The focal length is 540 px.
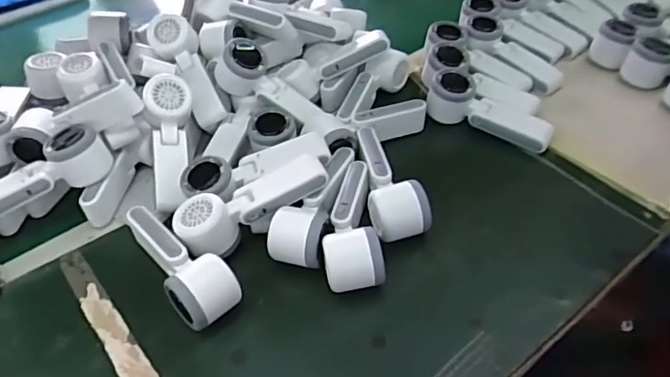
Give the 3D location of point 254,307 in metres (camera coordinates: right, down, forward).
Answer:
(-0.080, 0.119, 0.542)

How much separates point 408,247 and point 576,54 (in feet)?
1.459

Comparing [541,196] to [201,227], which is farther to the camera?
[541,196]

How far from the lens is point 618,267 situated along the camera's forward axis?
1.815 feet

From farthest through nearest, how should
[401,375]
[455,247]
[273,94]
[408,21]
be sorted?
[408,21] → [273,94] → [455,247] → [401,375]

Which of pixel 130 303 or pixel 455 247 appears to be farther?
pixel 455 247

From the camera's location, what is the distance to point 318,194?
586 mm

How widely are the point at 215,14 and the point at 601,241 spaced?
575 millimetres

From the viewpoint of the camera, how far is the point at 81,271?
0.585 metres

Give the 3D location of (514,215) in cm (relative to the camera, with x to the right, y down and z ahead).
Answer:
(21.6, 3.2, 65.4)

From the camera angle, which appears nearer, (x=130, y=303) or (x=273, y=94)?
(x=130, y=303)

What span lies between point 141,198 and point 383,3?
26.45 inches

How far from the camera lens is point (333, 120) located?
67.5 centimetres

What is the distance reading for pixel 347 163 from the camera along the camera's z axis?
0.634 m

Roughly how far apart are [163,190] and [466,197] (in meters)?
0.370

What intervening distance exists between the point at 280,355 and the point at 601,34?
63.6cm

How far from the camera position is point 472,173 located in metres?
0.707

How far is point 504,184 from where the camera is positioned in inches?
27.03

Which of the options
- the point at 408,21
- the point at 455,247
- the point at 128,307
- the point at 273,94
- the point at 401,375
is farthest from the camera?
the point at 408,21

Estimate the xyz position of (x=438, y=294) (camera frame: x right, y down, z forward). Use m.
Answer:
(0.105, 0.107, 0.552)

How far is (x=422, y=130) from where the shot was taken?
717 millimetres

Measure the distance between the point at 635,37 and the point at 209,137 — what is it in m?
0.595

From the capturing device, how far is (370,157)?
63.1cm
